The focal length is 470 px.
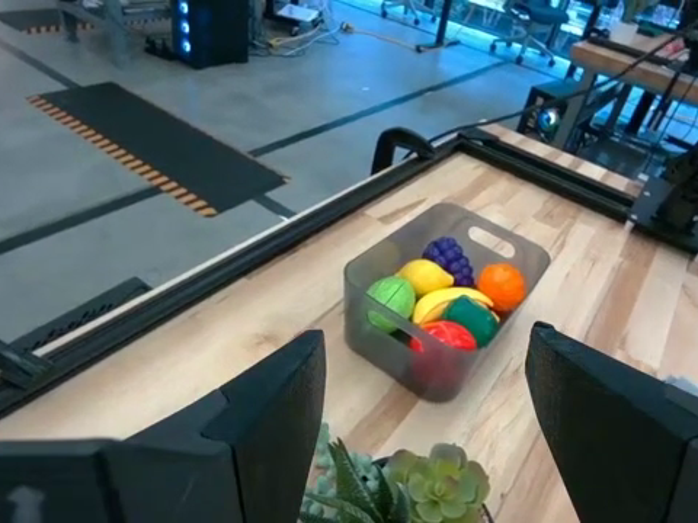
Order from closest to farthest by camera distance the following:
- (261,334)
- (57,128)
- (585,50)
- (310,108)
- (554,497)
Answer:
(554,497), (261,334), (585,50), (57,128), (310,108)

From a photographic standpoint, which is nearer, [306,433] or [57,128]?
[306,433]

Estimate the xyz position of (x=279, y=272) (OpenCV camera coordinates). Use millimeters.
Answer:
(-75, 12, 524)

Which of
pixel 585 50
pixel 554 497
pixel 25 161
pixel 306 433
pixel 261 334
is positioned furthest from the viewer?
pixel 25 161

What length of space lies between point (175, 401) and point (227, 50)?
363.3 cm

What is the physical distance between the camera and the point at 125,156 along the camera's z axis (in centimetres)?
235.7

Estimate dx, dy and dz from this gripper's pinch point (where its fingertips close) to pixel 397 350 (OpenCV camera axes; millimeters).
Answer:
(25, 57, 295)

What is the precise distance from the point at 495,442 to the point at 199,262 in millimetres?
1587

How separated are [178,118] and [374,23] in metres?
3.297

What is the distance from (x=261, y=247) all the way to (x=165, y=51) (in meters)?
3.532

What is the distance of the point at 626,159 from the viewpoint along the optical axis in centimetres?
295.4

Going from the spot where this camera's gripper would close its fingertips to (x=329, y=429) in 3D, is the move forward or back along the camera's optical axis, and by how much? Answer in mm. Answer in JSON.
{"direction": "forward", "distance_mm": 273}

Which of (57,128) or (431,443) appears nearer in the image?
(431,443)

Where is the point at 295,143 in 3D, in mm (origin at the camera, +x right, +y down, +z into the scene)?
(-296, -670, 2701)

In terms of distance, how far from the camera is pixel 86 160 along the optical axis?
2.287 metres

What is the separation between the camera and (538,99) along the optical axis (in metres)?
2.625

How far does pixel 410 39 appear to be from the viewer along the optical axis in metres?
4.886

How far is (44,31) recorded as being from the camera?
3569 millimetres

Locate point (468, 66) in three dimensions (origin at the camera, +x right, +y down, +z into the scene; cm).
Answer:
(115.0, -186.8, 443.9)

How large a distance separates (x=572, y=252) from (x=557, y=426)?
61.2 centimetres

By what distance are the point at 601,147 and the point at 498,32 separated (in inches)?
100.56

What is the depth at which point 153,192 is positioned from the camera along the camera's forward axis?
2.138 metres

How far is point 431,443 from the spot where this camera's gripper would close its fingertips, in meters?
0.307

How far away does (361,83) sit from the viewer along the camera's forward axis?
3642 mm

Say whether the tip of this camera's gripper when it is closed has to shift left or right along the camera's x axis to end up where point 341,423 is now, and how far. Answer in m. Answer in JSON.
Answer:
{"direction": "left", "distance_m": 0.024}

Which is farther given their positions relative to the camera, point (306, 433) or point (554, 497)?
point (554, 497)

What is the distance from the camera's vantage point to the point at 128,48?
335.3 cm
